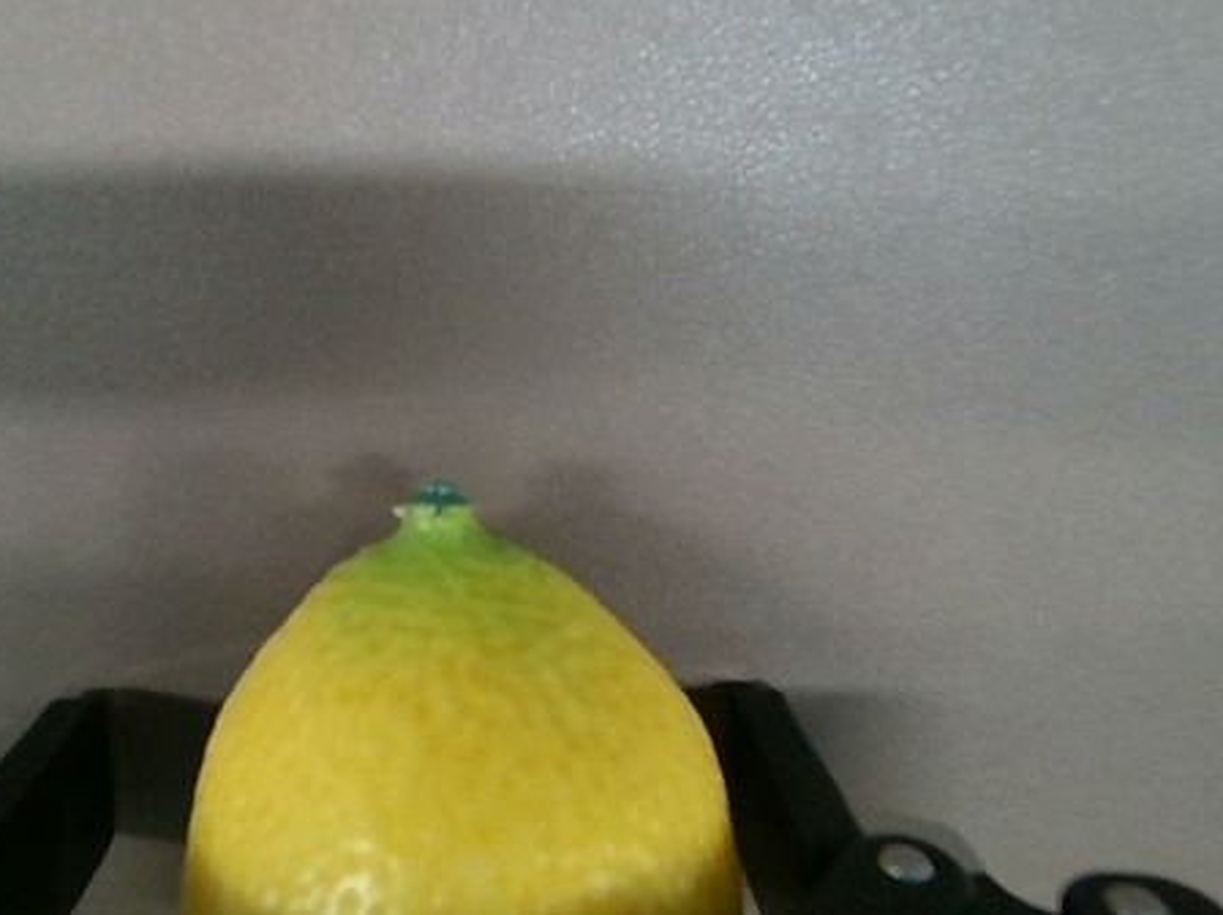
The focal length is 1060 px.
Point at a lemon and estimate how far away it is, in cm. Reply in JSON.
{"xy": [458, 782], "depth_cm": 9.9}
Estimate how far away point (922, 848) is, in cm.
10.5
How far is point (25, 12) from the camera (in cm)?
13.3
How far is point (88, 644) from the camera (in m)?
0.144
